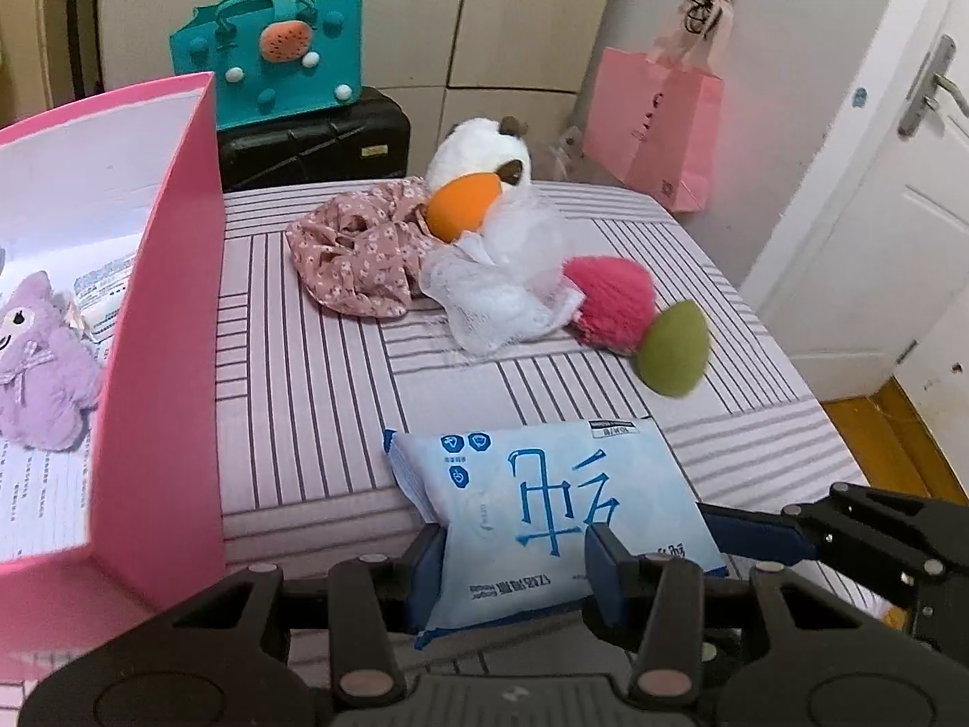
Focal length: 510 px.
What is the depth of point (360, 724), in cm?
5.2
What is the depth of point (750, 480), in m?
0.254
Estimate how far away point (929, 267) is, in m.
0.906
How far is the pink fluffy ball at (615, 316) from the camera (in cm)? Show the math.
Actual span ≈ 5.7 cm
Endpoints: (604, 256), (623, 353)
Apparent span = √((623 − 604)² + (353 − 256)²) = 99 px
Distance = focal length × actual span / apparent span = 510 × 5.7 / 99 = 29.4 cm
